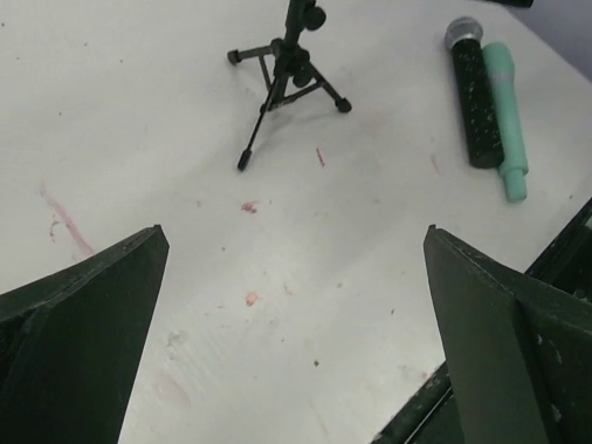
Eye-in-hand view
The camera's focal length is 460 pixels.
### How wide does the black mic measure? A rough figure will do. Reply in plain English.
Approximately 39 mm.

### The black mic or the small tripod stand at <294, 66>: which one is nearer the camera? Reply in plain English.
The small tripod stand is in front.

